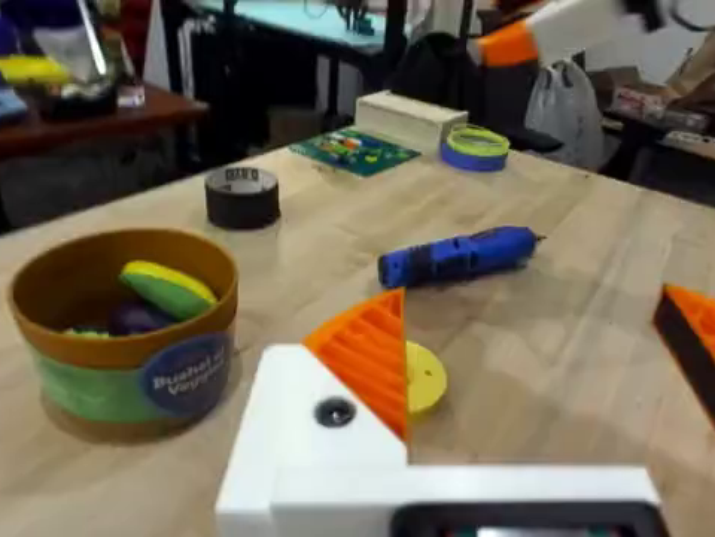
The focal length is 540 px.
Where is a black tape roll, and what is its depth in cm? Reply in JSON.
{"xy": [243, 203], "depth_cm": 62.4}
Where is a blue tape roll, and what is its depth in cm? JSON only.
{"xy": [471, 163], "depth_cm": 90.3}
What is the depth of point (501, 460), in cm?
39.4
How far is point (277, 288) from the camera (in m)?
0.547
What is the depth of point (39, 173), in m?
2.806
